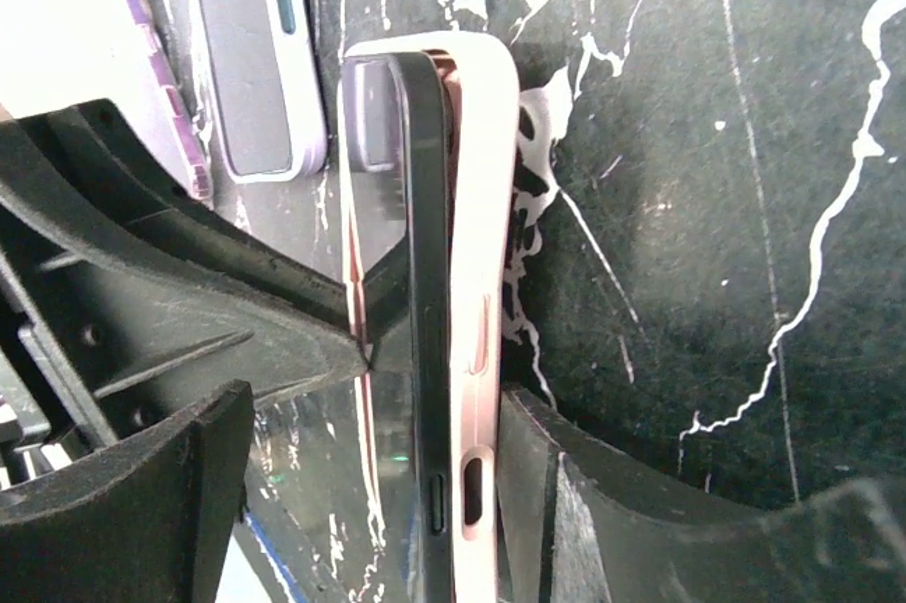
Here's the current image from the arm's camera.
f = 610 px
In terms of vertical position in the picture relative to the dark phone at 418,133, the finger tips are further down.
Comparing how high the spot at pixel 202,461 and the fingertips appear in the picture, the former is lower.
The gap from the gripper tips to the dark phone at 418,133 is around 66 millimetres.
